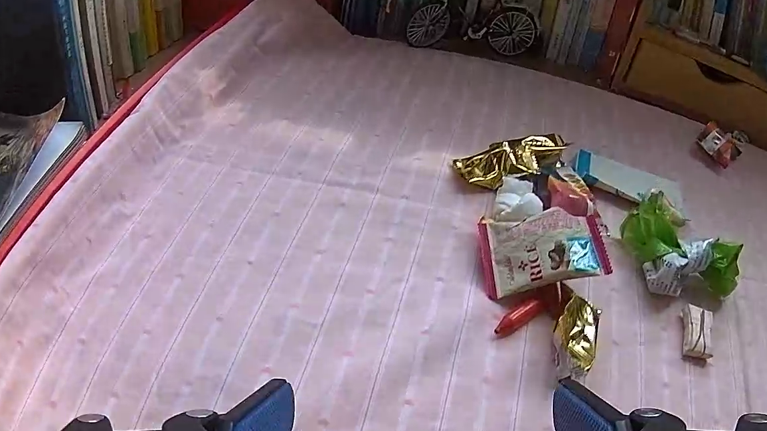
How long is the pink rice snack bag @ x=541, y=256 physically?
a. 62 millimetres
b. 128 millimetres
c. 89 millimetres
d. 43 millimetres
c.
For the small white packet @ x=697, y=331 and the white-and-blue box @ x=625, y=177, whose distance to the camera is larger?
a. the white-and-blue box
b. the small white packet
a.
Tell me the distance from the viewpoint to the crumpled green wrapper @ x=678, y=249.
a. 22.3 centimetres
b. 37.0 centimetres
b.
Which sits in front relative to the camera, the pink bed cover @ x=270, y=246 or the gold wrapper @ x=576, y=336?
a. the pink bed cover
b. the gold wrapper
b.
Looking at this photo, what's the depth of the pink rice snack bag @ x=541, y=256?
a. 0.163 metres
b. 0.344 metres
b.
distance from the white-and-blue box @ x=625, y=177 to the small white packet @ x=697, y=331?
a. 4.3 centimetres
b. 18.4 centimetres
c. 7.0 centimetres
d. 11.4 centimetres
b.
